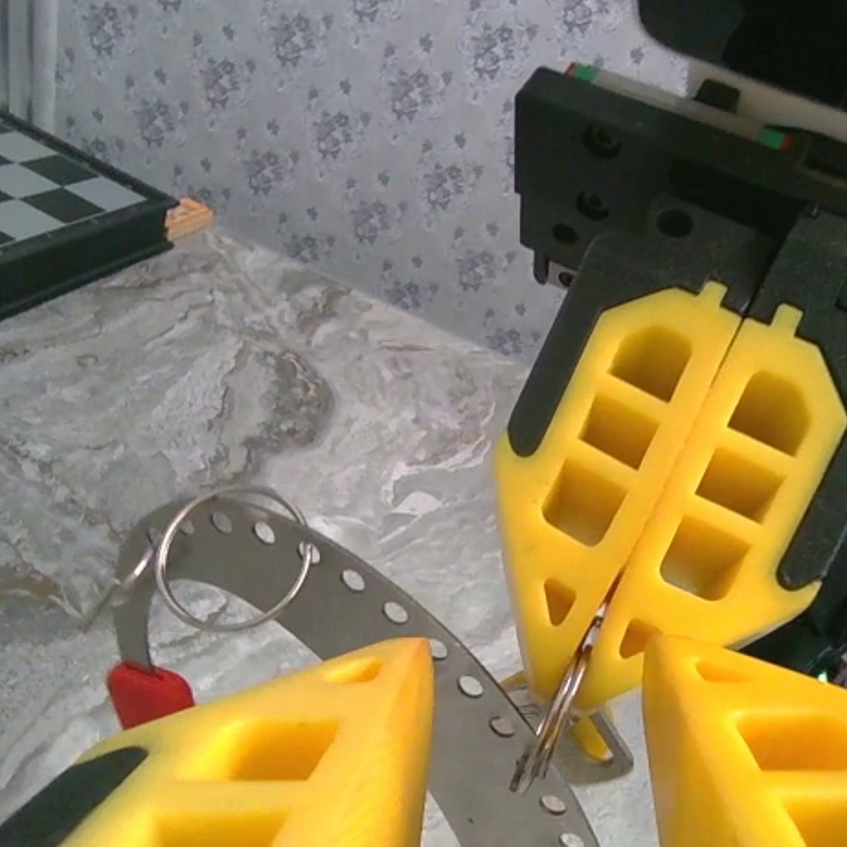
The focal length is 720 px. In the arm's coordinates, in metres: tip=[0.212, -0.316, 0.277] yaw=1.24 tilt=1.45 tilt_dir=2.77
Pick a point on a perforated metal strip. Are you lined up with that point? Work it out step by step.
Perforated metal strip: pixel (473, 768)
Spot straight below the gripper: below the image
Offset right in the image: about 0.003 m
Offset up in the image: about 0.007 m
Image right, in the arm's axes = (cos(yaw), sin(yaw)) = (cos(1.24), sin(1.24)) = (0.325, 0.946)
Image up, in the arm's axes = (-sin(yaw), cos(yaw)) = (-0.946, 0.325)
Move = offset right * image right + offset up * image up = 0.003 * (0.325, 0.946) + 0.007 * (-0.946, 0.325) = (-0.006, 0.005) m
Goal = tip + move = (0.212, -0.316) + (-0.006, 0.005) = (0.206, -0.311) m
Length of the move = sqrt((-0.006)^2 + 0.005^2) = 0.008 m
Lined up (within 0.02 m)? 0.008 < 0.02, so yes
